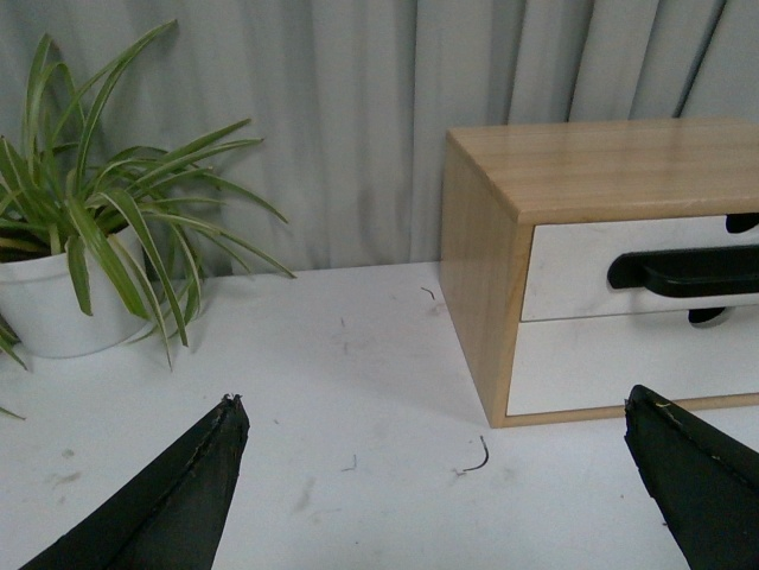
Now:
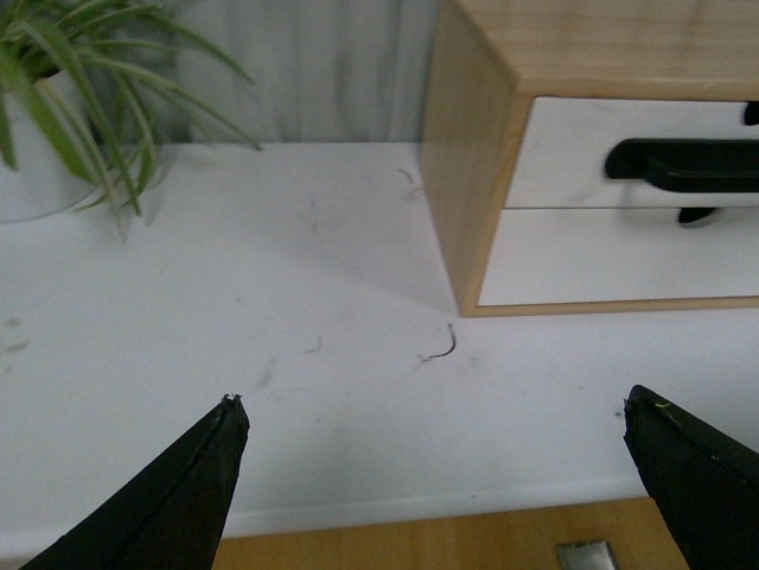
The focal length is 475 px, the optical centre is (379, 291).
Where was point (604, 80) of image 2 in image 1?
[594, 207]
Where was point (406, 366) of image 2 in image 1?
[441, 480]
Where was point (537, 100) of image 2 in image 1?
[537, 228]
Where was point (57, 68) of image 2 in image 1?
[125, 224]
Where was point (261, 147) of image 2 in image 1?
[294, 275]
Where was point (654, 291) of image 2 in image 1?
[682, 391]
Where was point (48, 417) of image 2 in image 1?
hidden
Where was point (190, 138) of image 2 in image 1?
[231, 271]
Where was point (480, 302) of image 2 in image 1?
[509, 411]
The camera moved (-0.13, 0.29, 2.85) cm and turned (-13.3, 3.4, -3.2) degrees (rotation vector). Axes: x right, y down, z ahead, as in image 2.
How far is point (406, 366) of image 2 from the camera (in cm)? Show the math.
Match in image 1: (441, 480)
Lens distortion: small
Without the rotation = (441, 480) rotated by (13.3, -3.4, 3.2) degrees = (403, 363)
Shift in x = 403 - 406 = -3 px, too small to triangulate
Estimated depth ≈ 36.9 cm
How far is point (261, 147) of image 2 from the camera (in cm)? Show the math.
Match in image 1: (294, 275)
Lens distortion: small
Without the rotation = (294, 275) rotated by (13.3, -3.4, 3.2) degrees = (265, 155)
Shift in y = 155 - 147 = 8 px, too small to triangulate
Estimated depth ≈ 59.0 cm
